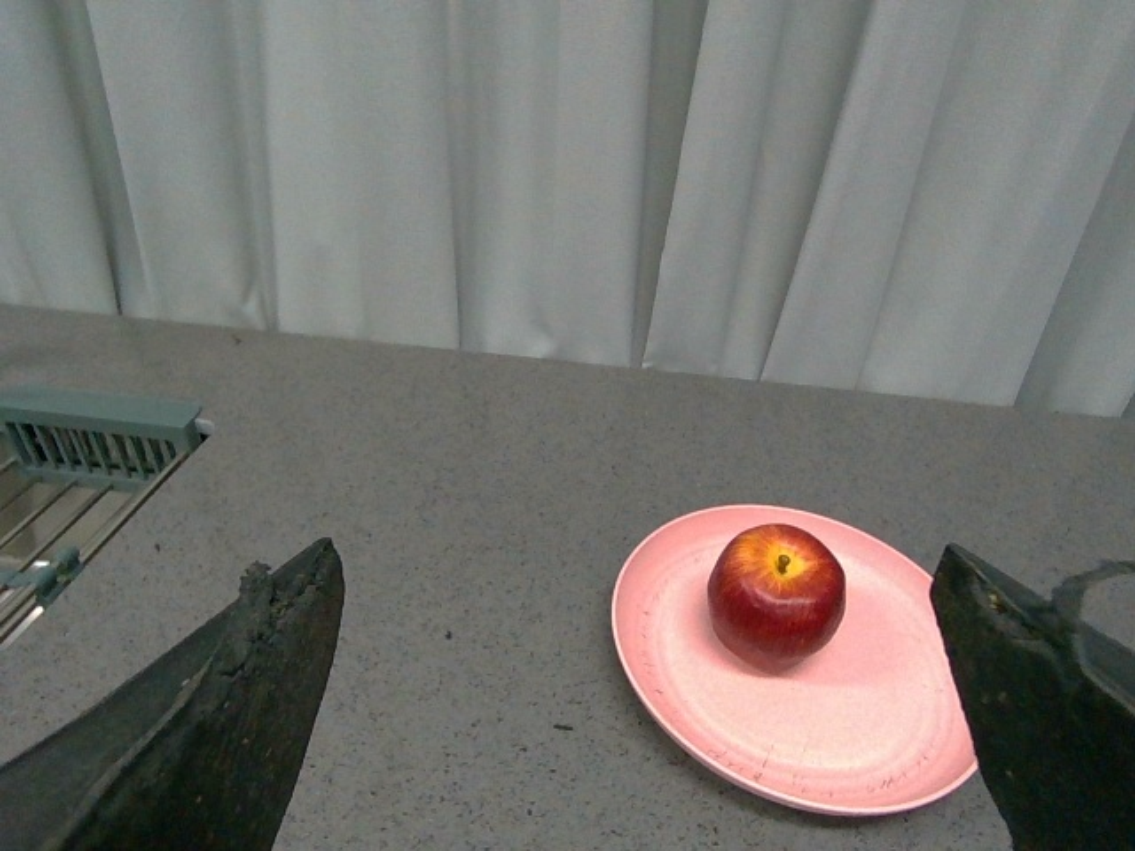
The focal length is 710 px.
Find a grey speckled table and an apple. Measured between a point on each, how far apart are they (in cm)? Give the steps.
Grey speckled table: at (463, 481), depth ~ 58.0 cm
Apple: at (779, 594), depth ~ 39.4 cm
Gap in the image plane ~ 20.9 cm
Depth gap = 58.0 - 39.4 = 18.6 cm
Total distance = sqrt(gap in the image plane**2 + depth gap**2) = sqrt(20.9**2 + 18.6**2) = 28.0 cm
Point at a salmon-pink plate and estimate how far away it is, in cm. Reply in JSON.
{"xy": [834, 727], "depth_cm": 39.9}
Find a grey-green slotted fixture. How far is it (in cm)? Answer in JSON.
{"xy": [98, 435], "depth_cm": 64.5}
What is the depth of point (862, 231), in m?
0.646
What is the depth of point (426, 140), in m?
0.662
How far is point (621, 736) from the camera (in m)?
0.392
